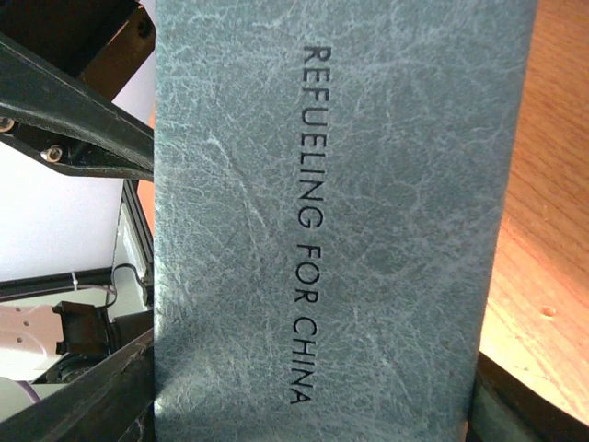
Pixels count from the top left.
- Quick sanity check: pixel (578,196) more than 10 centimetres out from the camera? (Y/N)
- Y
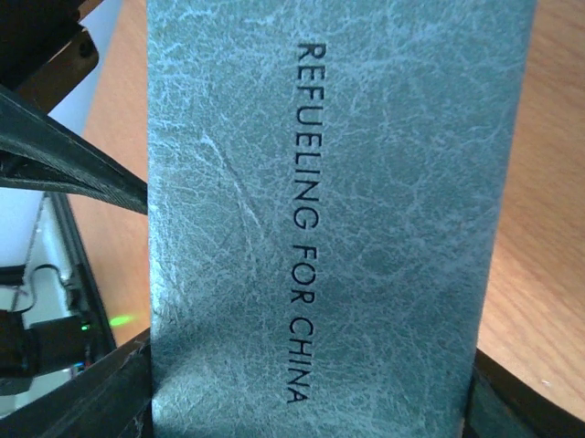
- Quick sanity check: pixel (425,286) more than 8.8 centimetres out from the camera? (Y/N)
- N
